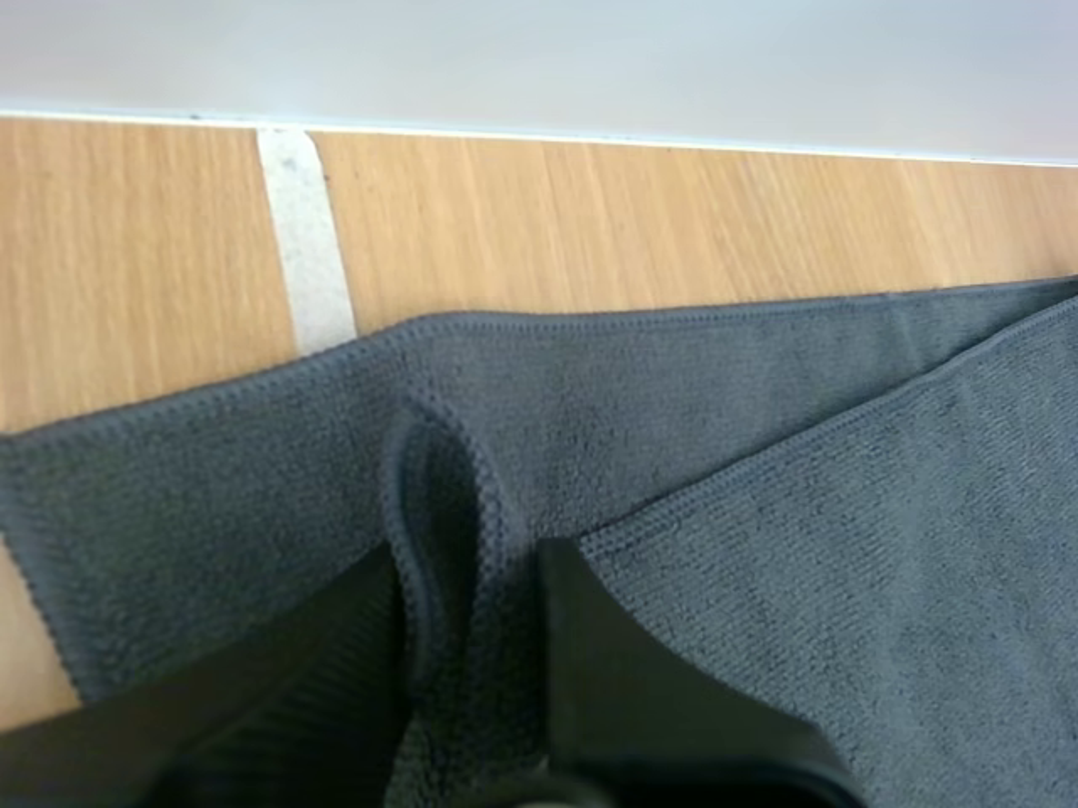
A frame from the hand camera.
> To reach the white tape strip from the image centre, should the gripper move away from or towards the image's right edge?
away from
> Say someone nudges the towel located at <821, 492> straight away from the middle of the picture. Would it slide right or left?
right
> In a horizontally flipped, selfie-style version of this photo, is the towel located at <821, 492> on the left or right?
left
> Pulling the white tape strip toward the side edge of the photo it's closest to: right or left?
left
